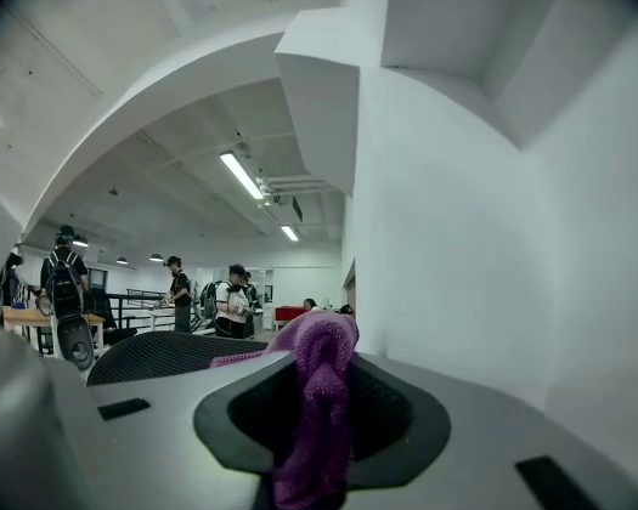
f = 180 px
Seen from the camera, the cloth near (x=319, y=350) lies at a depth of nine centimetres.
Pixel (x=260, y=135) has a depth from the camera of two hundred twenty-nine centimetres.
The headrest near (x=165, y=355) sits sixteen centimetres from the camera.
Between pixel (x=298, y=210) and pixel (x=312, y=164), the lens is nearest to pixel (x=312, y=164).
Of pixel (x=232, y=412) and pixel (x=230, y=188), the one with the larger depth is pixel (x=230, y=188).
